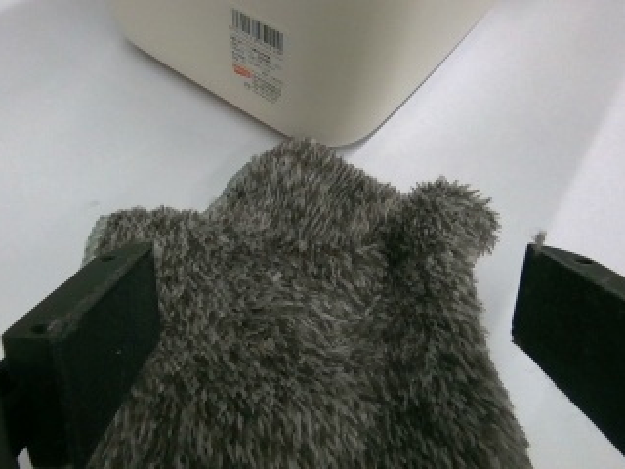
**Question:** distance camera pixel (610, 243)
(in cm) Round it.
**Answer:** 20 centimeters

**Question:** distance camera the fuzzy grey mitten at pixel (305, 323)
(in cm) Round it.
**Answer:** 13 centimeters

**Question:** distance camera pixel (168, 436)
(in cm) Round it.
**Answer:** 10 centimeters

